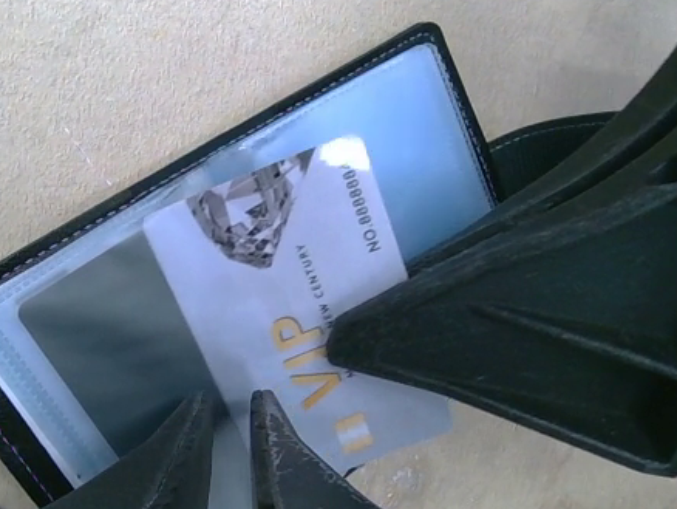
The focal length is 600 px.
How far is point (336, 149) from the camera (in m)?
0.151
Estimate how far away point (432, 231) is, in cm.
17.2
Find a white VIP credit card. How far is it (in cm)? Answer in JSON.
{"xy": [271, 252], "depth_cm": 14.6}
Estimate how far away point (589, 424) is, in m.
0.136
